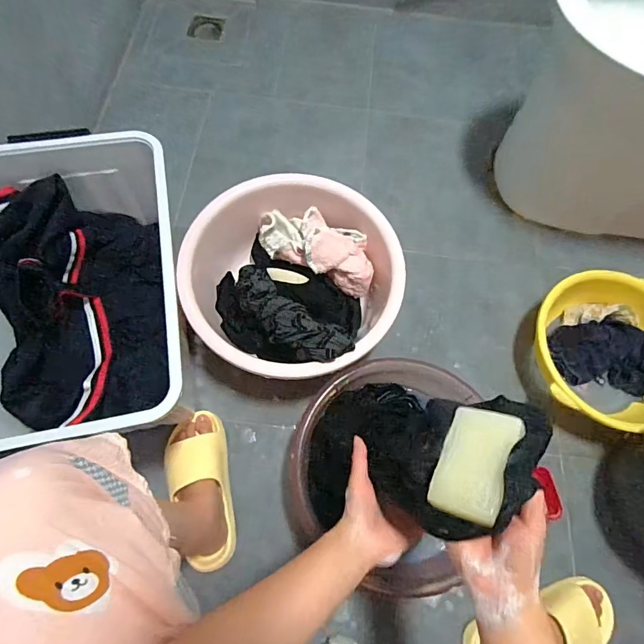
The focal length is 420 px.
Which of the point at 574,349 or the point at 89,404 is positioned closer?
the point at 89,404

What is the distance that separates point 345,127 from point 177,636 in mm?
1021

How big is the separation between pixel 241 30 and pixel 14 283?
35.01 inches

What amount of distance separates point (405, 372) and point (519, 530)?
37.6 centimetres

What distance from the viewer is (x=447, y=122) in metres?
1.011

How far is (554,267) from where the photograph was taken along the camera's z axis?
0.883 metres

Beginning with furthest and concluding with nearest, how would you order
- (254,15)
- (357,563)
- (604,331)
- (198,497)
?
(254,15)
(604,331)
(198,497)
(357,563)

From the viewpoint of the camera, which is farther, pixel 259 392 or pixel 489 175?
pixel 489 175

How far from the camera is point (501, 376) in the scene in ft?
2.687

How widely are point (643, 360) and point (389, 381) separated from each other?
0.508 meters

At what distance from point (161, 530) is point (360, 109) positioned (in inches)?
39.04

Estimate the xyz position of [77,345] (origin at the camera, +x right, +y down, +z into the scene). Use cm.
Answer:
(-43.2, 4.0, 72.5)

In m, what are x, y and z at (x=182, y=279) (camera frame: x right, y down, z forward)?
(-0.234, -0.071, 0.692)

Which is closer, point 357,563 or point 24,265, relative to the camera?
point 357,563

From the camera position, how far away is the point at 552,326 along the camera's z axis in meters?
0.870

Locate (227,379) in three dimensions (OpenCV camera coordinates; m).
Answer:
(-0.180, 0.108, 0.784)

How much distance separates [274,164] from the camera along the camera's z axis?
98.2 centimetres

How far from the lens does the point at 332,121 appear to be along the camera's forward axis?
102.6 centimetres

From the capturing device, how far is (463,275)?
34.41 inches

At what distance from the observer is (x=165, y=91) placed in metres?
0.992

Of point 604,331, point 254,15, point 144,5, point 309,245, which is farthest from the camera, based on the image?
point 254,15

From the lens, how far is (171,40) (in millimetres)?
1078

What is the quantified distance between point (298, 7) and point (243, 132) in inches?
19.55
